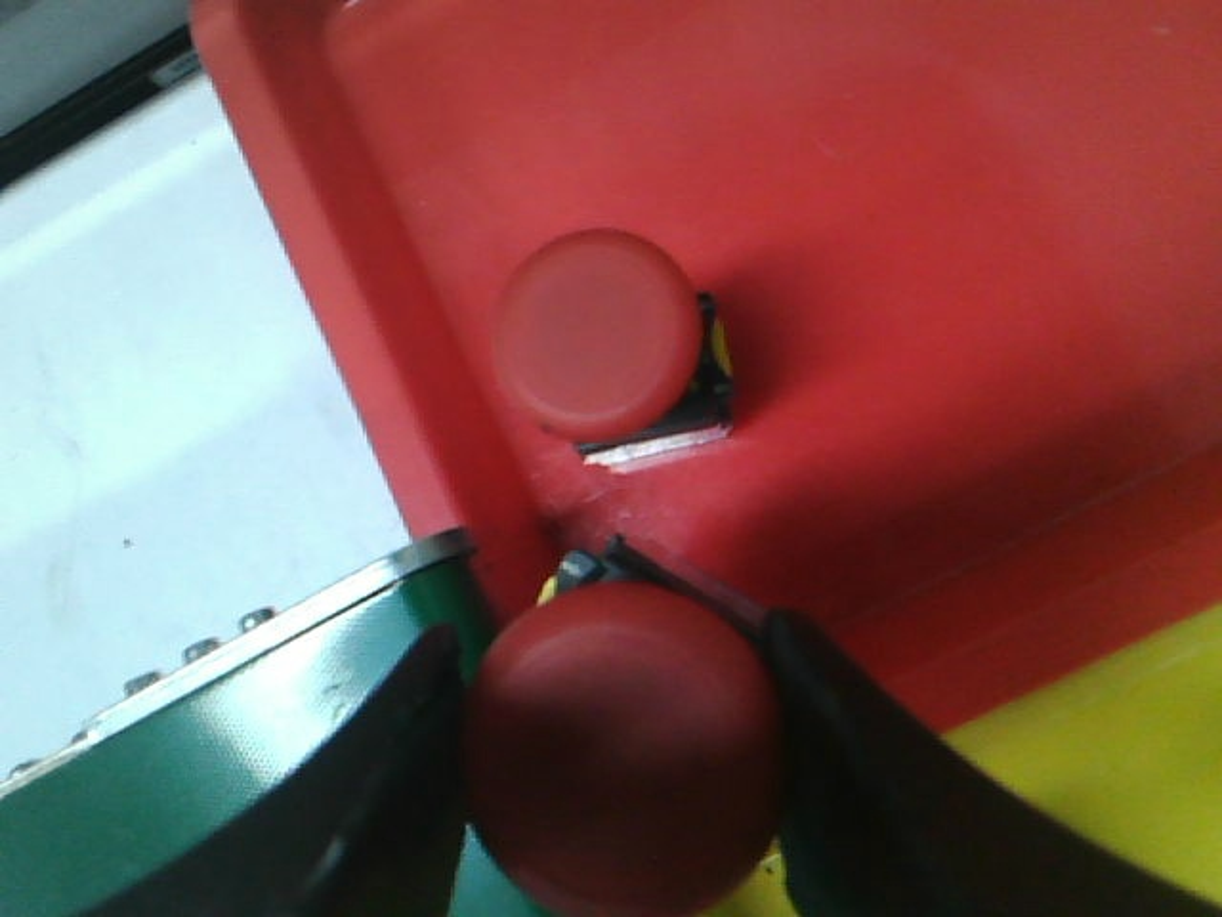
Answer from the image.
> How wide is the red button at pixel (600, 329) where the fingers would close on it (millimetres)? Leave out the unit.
34
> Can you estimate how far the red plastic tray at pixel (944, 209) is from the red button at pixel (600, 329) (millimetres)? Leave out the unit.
105
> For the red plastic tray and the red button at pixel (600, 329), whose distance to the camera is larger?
red plastic tray
